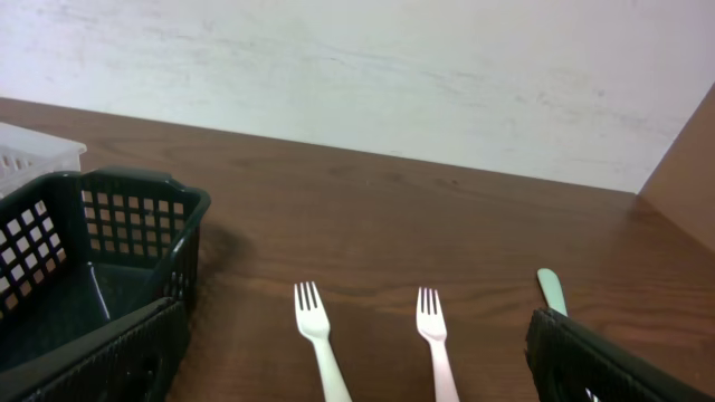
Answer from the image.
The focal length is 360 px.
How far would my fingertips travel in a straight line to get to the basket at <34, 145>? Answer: My estimate: 35.8 cm.
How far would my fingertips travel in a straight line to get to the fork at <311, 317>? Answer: My estimate: 22.4 cm.
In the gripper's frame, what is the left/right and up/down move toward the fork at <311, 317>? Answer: Go 3.7 cm left and 14.7 cm down.
